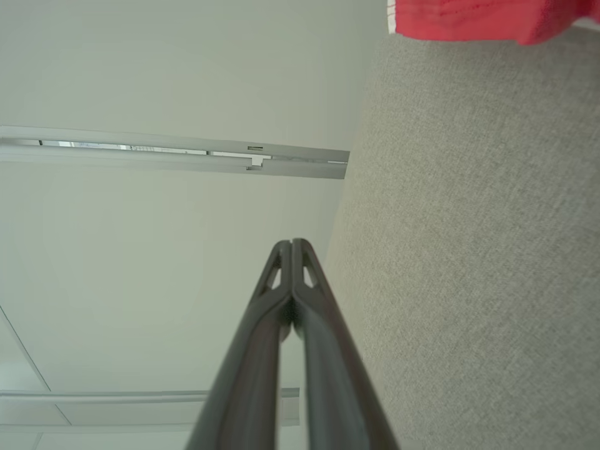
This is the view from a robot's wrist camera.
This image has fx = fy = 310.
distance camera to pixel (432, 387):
20.6 centimeters
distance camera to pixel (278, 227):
71.3 centimeters
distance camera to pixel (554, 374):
13.3 centimeters
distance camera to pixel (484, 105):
17.9 centimeters
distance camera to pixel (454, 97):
20.5 centimeters
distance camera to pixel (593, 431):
11.7 centimeters
